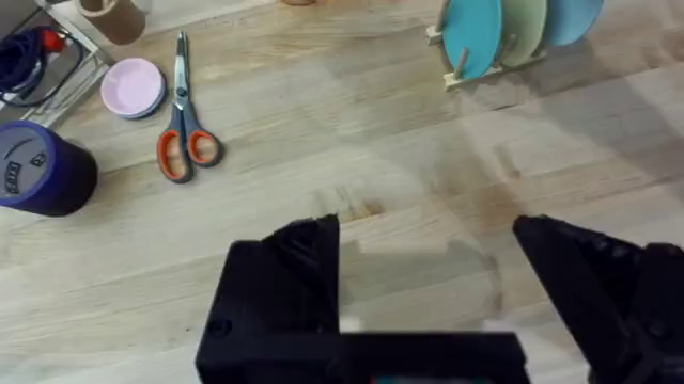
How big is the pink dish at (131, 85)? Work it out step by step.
Actual size ≈ 8.0 cm
Edge pixels: (109, 109), (154, 65)
Size in pixels = √((154 − 109)² + (109 − 65)²) = 63 px
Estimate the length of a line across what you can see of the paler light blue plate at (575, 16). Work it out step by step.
Actual size ≈ 4.4 cm
Edge pixels: (546, 22), (593, 22)
Size in pixels = 593 − 546 = 47 px
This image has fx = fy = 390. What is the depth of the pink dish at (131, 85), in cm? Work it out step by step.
Depth = focal length × actual size ÷ size in pixels = 390 × 8.0 ÷ 63 = 49.5 cm
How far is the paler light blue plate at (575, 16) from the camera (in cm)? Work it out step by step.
Depth = focal length × actual size ÷ size in pixels = 390 × 4.4 ÷ 47 = 36.5 cm
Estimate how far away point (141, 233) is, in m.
0.471
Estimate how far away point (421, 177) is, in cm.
46.1
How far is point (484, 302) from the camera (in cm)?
42.6
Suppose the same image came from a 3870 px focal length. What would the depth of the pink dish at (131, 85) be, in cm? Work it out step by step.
Depth = focal length × actual size ÷ size in pixels = 3870 × 8.0 ÷ 63 = 491.4 cm
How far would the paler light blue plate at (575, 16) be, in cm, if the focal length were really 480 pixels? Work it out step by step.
Depth = focal length × actual size ÷ size in pixels = 480 × 4.4 ÷ 47 = 44.9 cm
